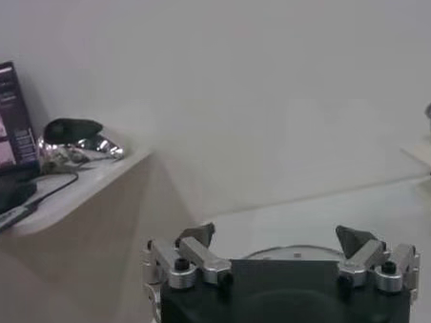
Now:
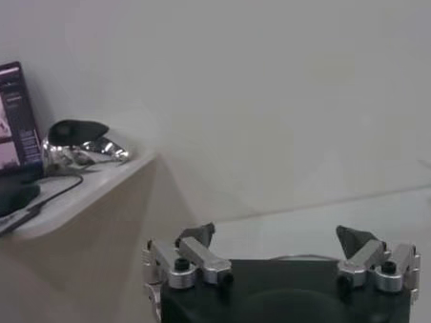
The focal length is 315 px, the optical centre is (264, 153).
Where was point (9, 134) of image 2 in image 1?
[4, 134]
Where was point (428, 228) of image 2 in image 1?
[416, 216]
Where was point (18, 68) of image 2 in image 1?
[11, 68]
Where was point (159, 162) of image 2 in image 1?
[154, 158]
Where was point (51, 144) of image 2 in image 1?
[46, 143]
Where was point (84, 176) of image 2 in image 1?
[79, 173]
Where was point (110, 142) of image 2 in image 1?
[104, 139]
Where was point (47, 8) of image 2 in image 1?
[38, 7]
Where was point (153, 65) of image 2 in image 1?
[145, 62]
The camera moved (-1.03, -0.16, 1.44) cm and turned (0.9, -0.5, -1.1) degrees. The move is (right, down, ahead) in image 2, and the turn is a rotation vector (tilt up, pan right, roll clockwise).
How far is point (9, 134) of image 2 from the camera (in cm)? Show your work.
Same point in image 1: (4, 134)
Lens distortion: too large to triangulate
Depth ≈ 69.8 cm
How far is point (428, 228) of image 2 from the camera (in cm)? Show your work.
Same point in image 1: (416, 216)
Lens distortion: small
Without the rotation = (416, 216) rotated by (-0.9, 0.5, 1.1) degrees = (419, 224)
Shift in x = 419 - 428 = -9 px, too small to triangulate
Depth ≈ 56.0 cm
